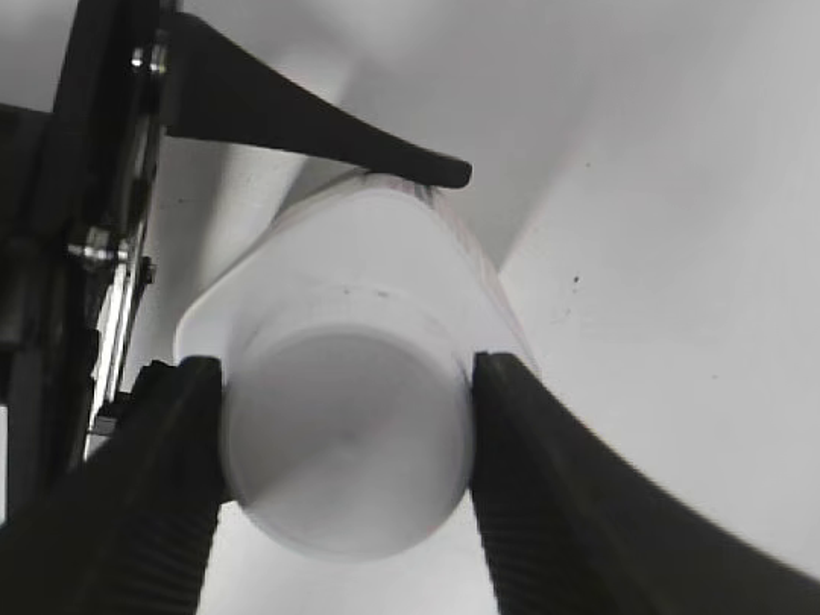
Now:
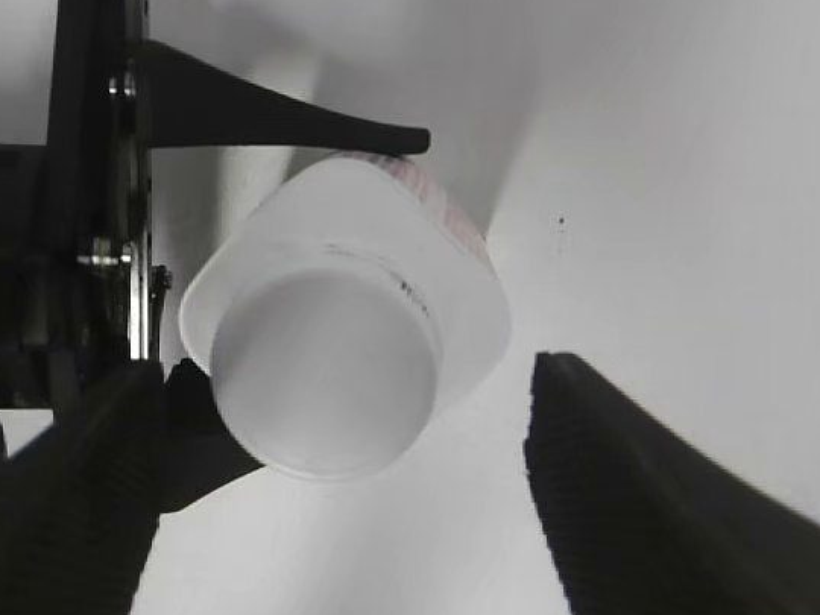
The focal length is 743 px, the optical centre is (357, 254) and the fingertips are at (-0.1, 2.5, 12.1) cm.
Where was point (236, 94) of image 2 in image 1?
[274, 95]
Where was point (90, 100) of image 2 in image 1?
[108, 70]
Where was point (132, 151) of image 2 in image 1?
[145, 131]
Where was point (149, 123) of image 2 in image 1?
[175, 109]
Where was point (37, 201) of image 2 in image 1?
[31, 176]
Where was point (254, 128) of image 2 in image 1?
[286, 132]
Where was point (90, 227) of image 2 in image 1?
[82, 210]
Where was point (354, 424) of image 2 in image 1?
[367, 506]
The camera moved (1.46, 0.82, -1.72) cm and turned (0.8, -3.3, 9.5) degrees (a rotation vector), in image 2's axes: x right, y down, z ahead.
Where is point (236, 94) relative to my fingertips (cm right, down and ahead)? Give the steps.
Match in image 1: (274, 95)
Lens distortion: small
Corrected for the turn = (274, 95) rotated by (-0.8, 3.3, -9.5) degrees = (293, 119)
Parallax in x = 293 - 236 = 57 px
Pixels from centre = 293 - 357 = -64 px
Depth = (focal length · move right - pixels from centre · move ahead) / parallax = (743 · 1.46 - (-64) · (-1.72)) / 57 = (1084.78 - 110.08) / 57 = 974.7 / 57 = 17.1 cm
Right of the camera = (x - centre x) · depth / focal length = (236 - 357) · 17.1 / 743 = -2.8 cm
Down from the camera = (y - centre y) · depth / focal length = (94 - 254) · 17.1 / 743 = -3.7 cm
Offset = (right, down, depth) - fingertips = (-2.8, -3.7, 17.1) - (-0.1, 2.5, 12.1) = (-2.7, -6.2, 5.0) cm
If I closed now, would that point be between the fingertips? no
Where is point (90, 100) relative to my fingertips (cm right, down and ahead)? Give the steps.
Match in image 1: (108, 70)
Lens distortion: small
Corrected for the turn = (108, 70) rotated by (-0.8, 3.3, -9.5) degrees = (130, 123)
Parallax in x = 130 - 90 = 40 px
Pixels from centre = 130 - 357 = -227 px
Depth = (focal length · move right - pixels from centre · move ahead) / parallax = (743 · 1.46 - (-227) · (-1.72)) / 40 = (1084.78 - 390.44) / 40 = 694.34 / 40 = 17.4 cm
Right of the camera = (x - centre x) · depth / focal length = (90 - 357) · 17.4 / 743 = -6.3 cm
Down from the camera = (y - centre y) · depth / focal length = (100 - 254) · 17.4 / 743 = -3.6 cm
Offset = (right, down, depth) - fingertips = (-6.3, -3.6, 17.4) - (-0.1, 2.5, 12.1) = (-6.2, -6.1, 5.3) cm
If I closed now, would that point be between the fingertips? no
